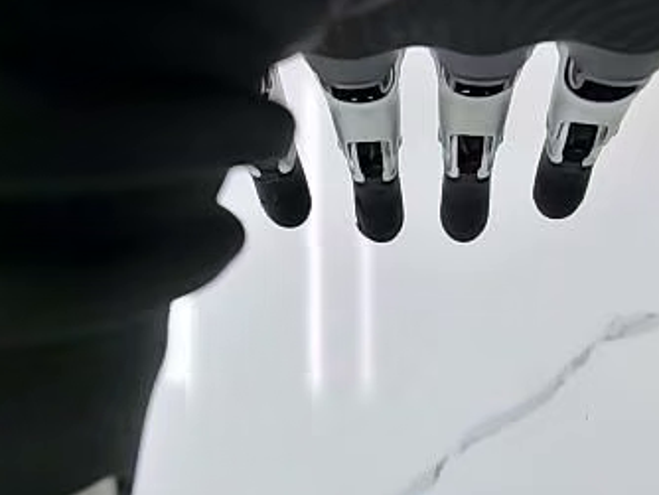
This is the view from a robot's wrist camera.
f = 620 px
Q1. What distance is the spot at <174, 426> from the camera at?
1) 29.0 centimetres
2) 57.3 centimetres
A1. 2)

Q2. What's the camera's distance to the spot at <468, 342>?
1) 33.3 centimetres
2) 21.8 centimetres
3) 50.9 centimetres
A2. 3)

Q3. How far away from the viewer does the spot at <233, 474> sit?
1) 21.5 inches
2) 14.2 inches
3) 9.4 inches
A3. 1)

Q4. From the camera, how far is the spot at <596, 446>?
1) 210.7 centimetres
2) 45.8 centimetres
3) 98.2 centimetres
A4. 2)

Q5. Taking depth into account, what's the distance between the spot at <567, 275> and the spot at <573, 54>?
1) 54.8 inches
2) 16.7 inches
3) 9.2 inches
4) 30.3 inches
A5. 2)

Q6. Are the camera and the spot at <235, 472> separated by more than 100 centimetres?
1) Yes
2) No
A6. 2)

